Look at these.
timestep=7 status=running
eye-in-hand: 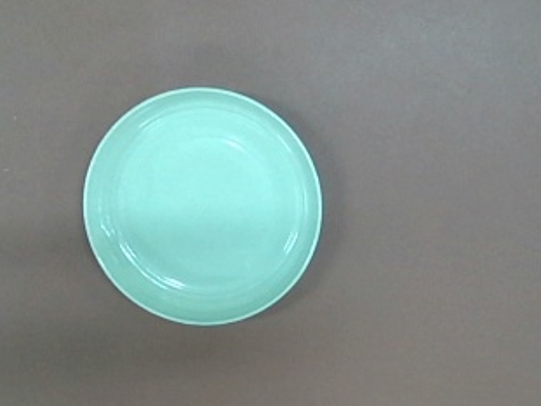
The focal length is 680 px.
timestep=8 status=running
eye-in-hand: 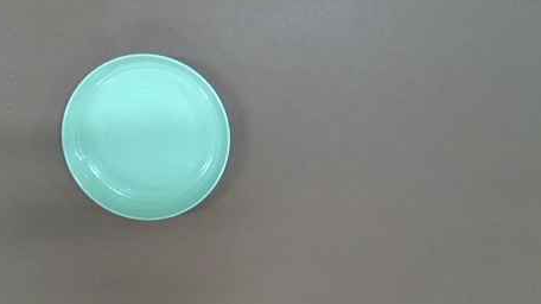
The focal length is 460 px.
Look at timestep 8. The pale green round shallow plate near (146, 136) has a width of 198 mm.
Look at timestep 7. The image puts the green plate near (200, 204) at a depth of 579 mm.
